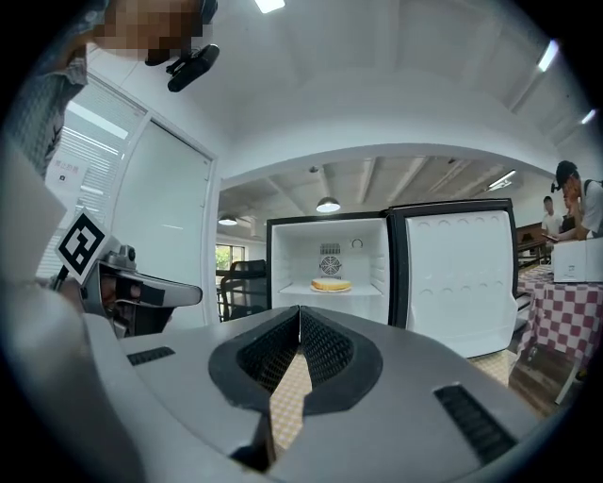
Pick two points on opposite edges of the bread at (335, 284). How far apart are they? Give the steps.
True size ≈ 13.9 cm
Endpoints: (312, 284), (350, 284)
Size in pixels = 350 − 312 = 38 px
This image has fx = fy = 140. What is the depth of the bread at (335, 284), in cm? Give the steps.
Depth = focal length × true size ÷ size in pixels = 140 × 13.9 ÷ 38 = 51.2 cm
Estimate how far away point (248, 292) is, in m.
1.16
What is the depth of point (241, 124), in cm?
178.2
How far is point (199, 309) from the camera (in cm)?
121.8
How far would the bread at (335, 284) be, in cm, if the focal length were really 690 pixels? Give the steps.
Depth = focal length × true size ÷ size in pixels = 690 × 13.9 ÷ 38 = 252.4 cm
